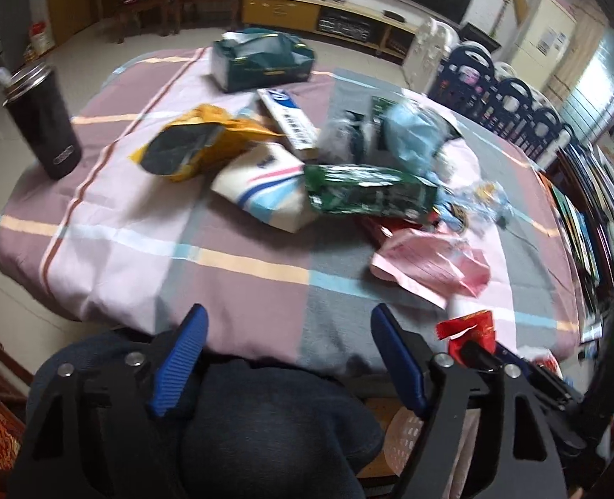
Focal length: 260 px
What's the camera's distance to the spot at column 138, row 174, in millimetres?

Around 238 mm

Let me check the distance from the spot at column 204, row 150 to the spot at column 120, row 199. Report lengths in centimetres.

Around 11.5 cm

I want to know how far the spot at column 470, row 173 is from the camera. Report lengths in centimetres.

Around 37.2 cm

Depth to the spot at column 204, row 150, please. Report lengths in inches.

Around 7.9 in

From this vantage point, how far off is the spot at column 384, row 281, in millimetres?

Around 244 mm

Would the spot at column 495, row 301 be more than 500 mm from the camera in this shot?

No

